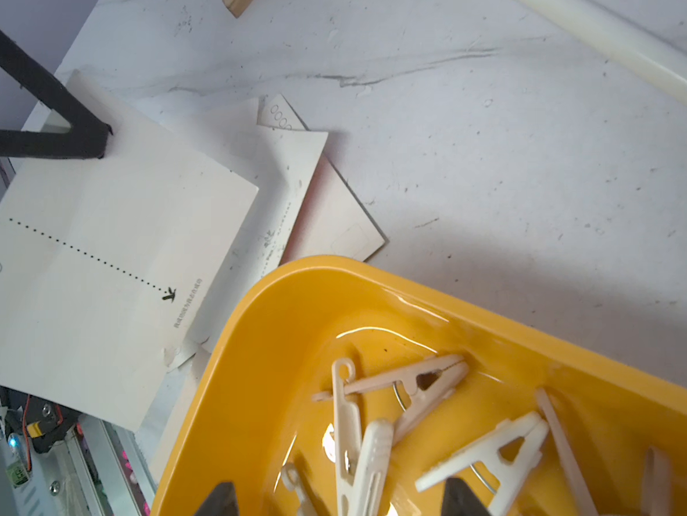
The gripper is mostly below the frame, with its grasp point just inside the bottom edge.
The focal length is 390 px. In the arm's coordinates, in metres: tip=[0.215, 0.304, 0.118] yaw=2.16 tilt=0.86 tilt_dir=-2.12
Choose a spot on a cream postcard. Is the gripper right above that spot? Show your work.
Cream postcard: pixel (85, 276)
Spot straight below the gripper: (430, 457)
Error right in the image ≈ -0.150 m
Error up in the image ≈ 0.078 m
Image right, in the arm's axes = (cos(yaw), sin(yaw)) = (cos(2.16), sin(2.16)) = (-0.556, 0.831)
Image up, in the arm's axes = (-sin(yaw), cos(yaw)) = (-0.831, -0.556)
Move = error right × image right + error up × image up = -0.150 × (-0.556, 0.831) + 0.078 × (-0.831, -0.556) = (0.019, -0.168) m
Target = tip + move = (0.215, 0.304) + (0.019, -0.168) = (0.234, 0.136) m
Distance to move = √(0.019² + (-0.168)²) = 0.169 m
Lined up (within 0.02 m)? 0.169 ≥ 0.02, so no
